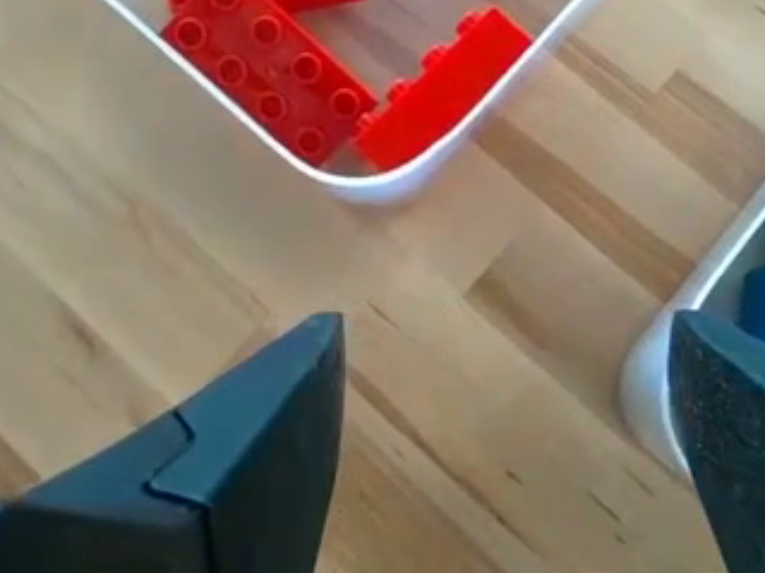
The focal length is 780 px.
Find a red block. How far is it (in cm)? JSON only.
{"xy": [238, 37], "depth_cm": 24.1}
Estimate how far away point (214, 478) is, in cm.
6.3
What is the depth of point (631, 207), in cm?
27.4
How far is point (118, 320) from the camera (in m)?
0.262
